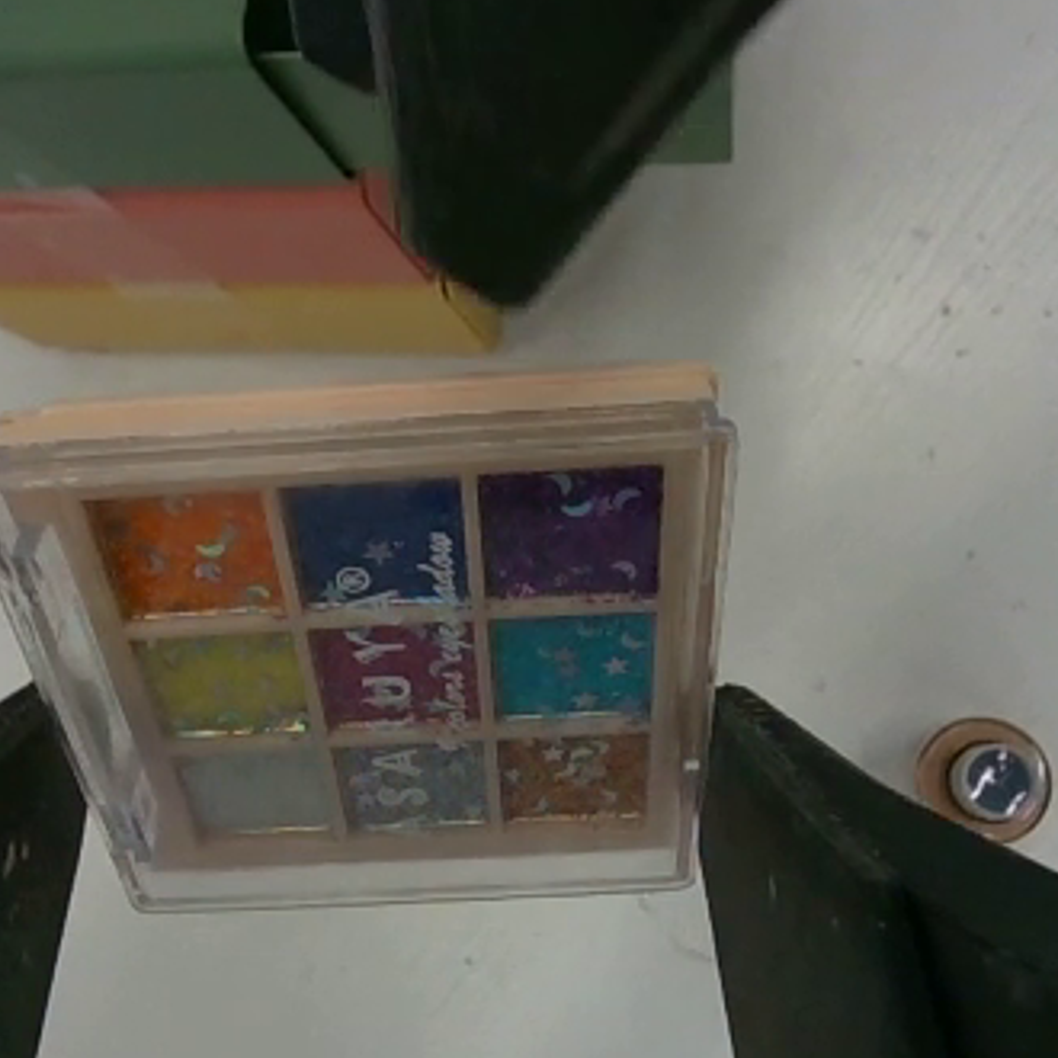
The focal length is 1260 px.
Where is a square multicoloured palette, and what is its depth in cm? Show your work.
Position in the image: (367, 642)
Opposite edges: (31, 657), (713, 624)
Apparent size = √((713 − 31)² + (657 − 624)²) = 683 px
True size ≈ 7.4 cm
Distance = focal length × true size ÷ apparent size = 1260 × 7.4 ÷ 683 = 13.7 cm
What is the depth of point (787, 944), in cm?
10.6
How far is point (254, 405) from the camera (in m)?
0.12
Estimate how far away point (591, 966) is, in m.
0.43
